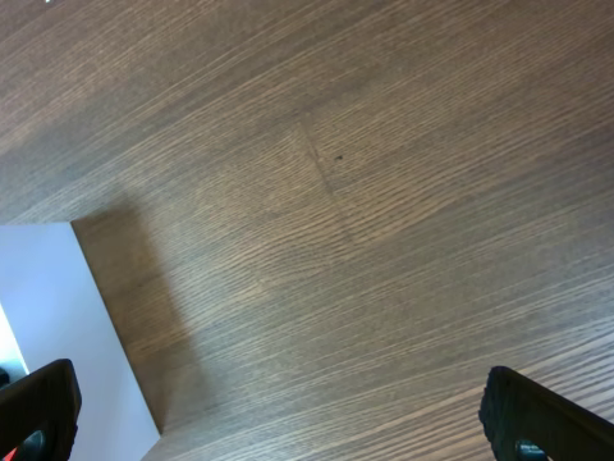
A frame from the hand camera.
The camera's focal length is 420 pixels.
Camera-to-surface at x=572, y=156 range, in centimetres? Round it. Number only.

28

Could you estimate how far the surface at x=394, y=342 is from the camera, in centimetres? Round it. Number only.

30

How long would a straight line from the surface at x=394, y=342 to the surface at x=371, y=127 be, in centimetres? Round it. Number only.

15

